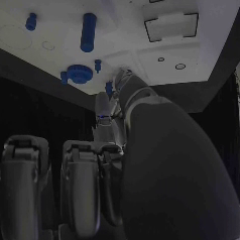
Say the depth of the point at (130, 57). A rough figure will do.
10in.

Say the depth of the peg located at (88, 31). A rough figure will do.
6in.

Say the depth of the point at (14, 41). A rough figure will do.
7in.

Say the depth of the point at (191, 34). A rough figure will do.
6in.

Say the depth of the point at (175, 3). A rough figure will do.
5in.

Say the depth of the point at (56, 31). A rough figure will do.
7in.

